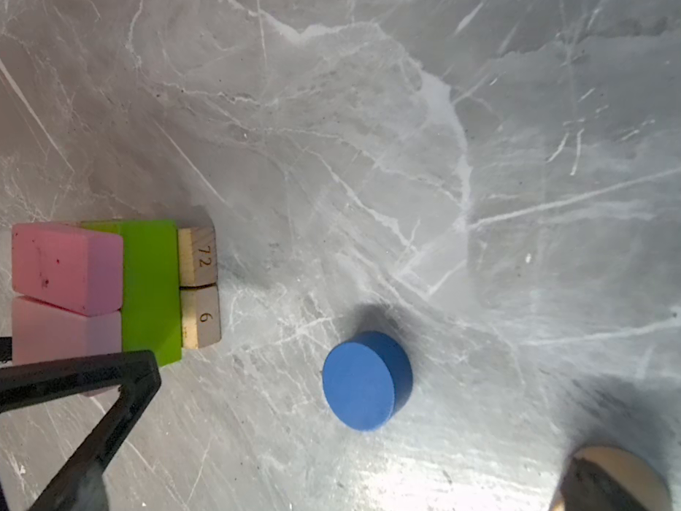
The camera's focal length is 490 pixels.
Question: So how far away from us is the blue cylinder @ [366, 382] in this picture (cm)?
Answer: About 17.7 cm.

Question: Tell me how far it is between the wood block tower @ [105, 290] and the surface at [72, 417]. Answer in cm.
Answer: ~16.4 cm

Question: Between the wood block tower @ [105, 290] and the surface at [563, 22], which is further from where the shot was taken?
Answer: The wood block tower @ [105, 290] sits farther back.

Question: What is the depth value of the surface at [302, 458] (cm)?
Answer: Estimated at 21.6 cm.

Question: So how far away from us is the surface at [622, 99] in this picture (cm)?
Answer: Maybe 13.9 cm.

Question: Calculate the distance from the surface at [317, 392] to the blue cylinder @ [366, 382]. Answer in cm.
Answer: Looks like 3.8 cm.

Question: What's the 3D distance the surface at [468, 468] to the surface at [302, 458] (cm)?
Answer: 7.3 cm

